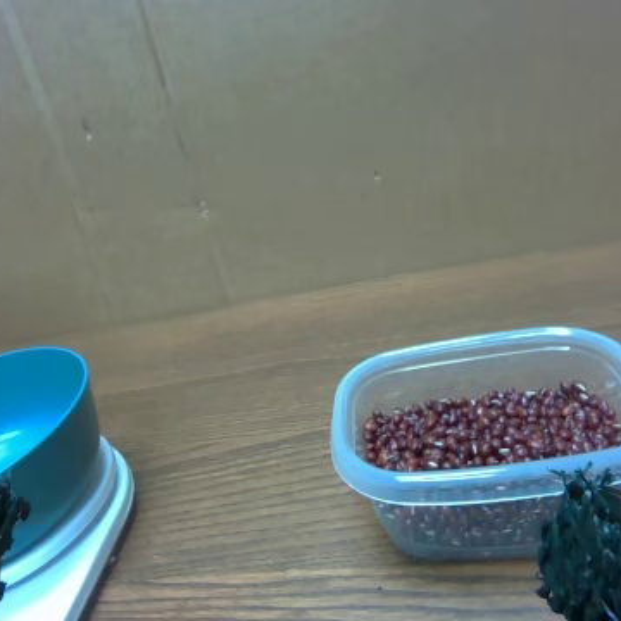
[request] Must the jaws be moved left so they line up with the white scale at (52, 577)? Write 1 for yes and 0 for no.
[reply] 1
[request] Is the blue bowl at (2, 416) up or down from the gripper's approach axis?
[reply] down
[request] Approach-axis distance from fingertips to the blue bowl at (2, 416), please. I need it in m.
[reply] about 0.265 metres
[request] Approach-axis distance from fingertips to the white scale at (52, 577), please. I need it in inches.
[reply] about 5.8 inches
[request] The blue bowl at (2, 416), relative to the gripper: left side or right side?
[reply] left
